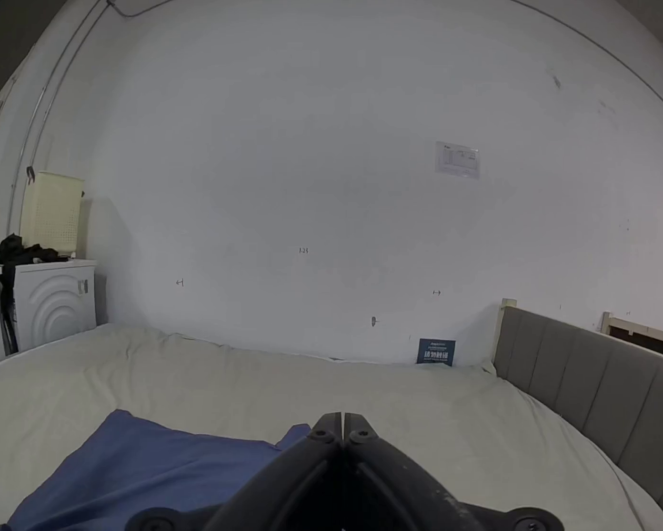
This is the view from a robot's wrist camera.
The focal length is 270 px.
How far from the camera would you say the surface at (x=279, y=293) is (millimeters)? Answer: The surface at (x=279, y=293) sits about 1196 millimeters away.
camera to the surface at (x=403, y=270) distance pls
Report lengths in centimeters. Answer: Maybe 115.3 centimeters.
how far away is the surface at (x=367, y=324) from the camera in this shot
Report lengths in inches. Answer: The surface at (x=367, y=324) sits about 45.7 inches away.
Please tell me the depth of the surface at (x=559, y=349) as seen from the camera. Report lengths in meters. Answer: Depth: 0.597 meters.
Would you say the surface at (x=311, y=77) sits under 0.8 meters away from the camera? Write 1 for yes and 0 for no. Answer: 0
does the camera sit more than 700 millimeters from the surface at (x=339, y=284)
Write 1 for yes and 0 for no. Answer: 1
